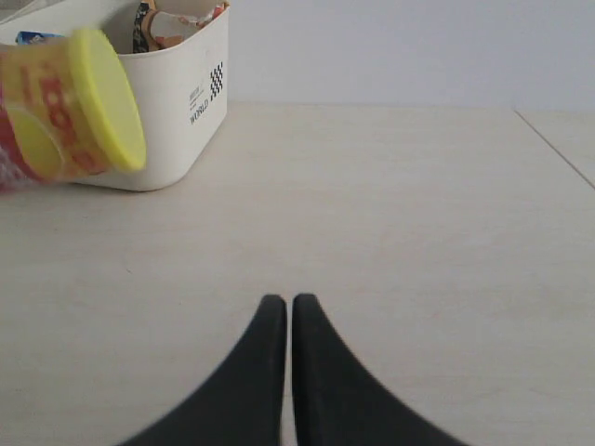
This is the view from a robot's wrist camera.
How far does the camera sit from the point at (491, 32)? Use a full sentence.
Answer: The picture puts the point at (491, 32) at a depth of 24.5 inches.
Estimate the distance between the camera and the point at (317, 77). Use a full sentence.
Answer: Seen from the camera, the point at (317, 77) lies at a depth of 25.7 inches.
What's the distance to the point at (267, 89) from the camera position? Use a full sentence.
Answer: Looking through the camera, the point at (267, 89) is about 26.1 inches away.
